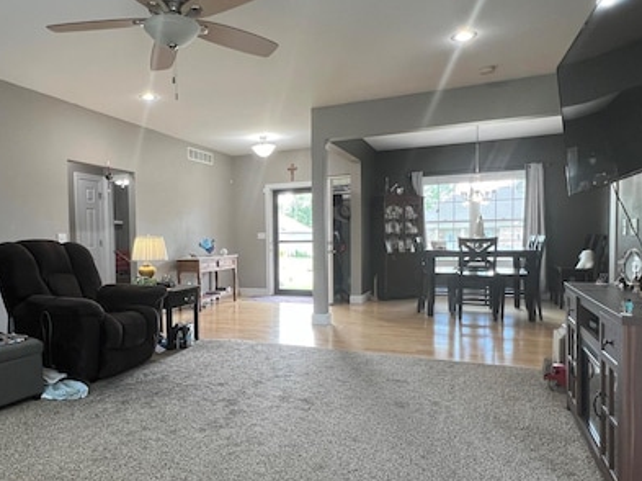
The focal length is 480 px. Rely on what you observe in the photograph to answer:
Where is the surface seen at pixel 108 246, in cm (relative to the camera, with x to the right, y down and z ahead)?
(-264, 7, 557)

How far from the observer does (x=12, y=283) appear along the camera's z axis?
10.6 ft

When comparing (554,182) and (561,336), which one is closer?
(561,336)

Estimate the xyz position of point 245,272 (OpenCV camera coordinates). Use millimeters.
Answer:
(-1408, 588, 8571)

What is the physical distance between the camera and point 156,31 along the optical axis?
2482 mm

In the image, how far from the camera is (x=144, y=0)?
91.9 inches

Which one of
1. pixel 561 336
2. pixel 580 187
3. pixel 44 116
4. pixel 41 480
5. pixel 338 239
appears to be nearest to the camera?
pixel 41 480

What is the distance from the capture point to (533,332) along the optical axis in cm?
545

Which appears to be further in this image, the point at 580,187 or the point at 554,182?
the point at 554,182

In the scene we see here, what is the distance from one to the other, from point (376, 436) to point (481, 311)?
15.2ft

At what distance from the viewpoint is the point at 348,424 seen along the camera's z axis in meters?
2.72

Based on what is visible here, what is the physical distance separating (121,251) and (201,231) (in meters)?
1.84

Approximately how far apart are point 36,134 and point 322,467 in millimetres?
4220

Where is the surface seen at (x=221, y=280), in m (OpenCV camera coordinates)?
(-1.73, 0.69, 7.96)

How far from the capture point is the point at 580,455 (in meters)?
2.45

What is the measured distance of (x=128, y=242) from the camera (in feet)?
19.3

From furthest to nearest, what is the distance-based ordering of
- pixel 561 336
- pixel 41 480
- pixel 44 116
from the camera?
pixel 44 116
pixel 561 336
pixel 41 480

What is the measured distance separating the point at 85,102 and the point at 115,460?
160 inches

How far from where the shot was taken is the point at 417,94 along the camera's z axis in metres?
5.37

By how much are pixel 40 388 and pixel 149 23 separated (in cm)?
235

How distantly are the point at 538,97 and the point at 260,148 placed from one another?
3.27m

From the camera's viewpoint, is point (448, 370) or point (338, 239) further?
point (338, 239)

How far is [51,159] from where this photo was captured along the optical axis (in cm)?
464
